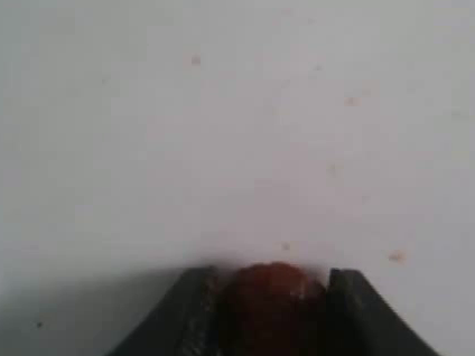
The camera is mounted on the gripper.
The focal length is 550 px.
fingertip distance (the dark red date at pixel (269,318)): 0.015 m
